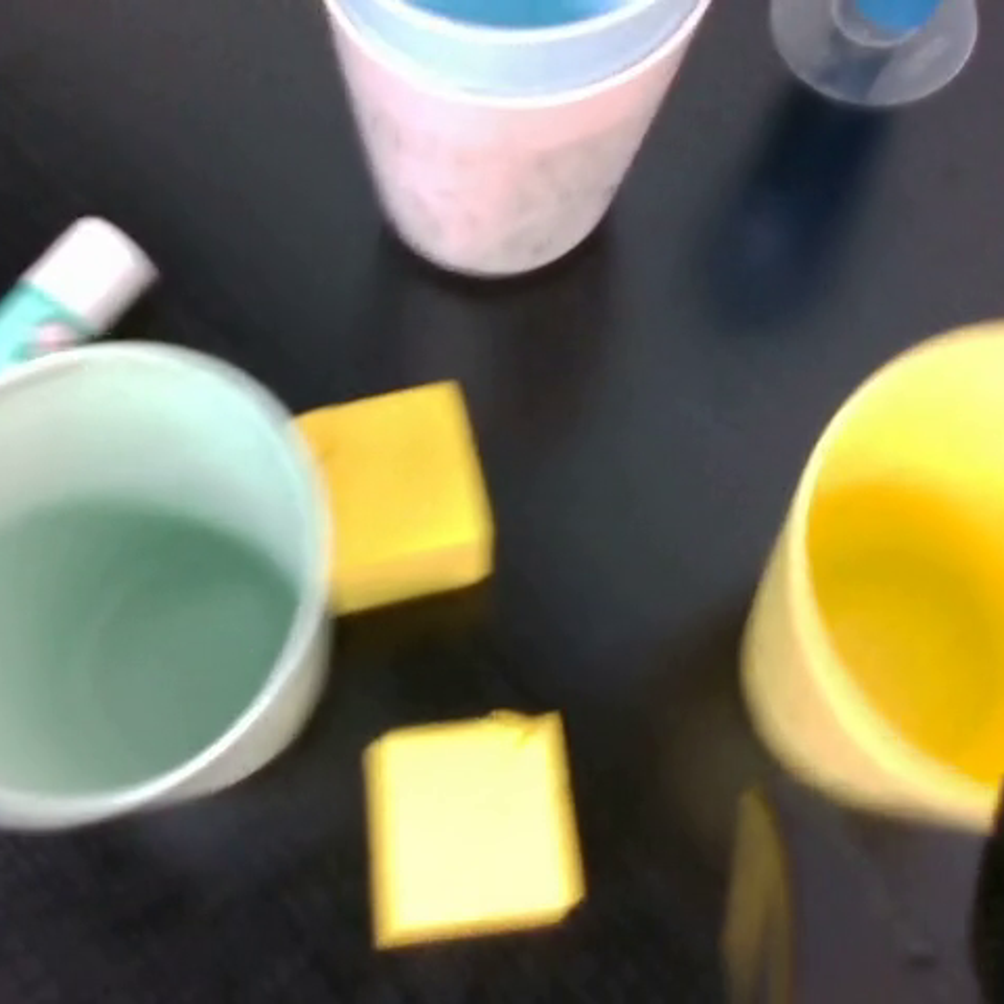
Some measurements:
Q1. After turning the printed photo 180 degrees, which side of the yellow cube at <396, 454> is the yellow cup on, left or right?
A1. Left.

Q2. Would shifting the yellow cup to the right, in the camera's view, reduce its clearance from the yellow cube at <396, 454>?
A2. No.

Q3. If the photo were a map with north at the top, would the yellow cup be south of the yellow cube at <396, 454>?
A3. Yes.

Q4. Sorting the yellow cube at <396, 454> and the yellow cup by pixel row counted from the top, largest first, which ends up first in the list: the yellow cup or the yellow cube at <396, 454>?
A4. The yellow cup.

